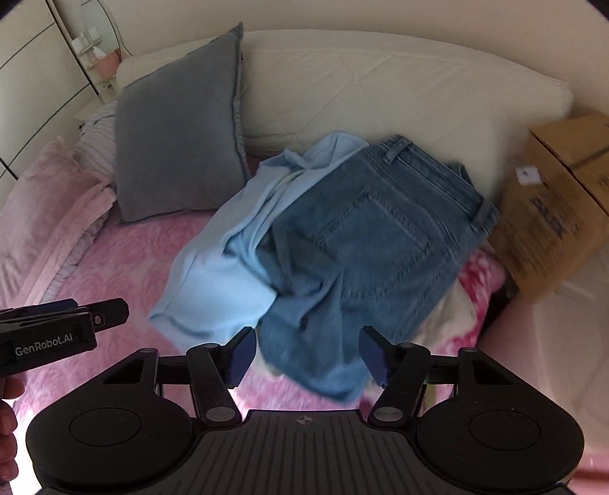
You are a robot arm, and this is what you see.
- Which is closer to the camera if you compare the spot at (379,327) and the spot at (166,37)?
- the spot at (379,327)
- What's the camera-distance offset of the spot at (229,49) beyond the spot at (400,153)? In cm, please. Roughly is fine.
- 9 cm
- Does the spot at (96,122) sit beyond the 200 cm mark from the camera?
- no
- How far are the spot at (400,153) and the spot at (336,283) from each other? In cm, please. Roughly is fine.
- 21 cm
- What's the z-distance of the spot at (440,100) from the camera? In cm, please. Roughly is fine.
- 34 cm
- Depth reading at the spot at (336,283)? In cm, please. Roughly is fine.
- 32 cm
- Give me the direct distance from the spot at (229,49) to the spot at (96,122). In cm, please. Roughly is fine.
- 76 cm
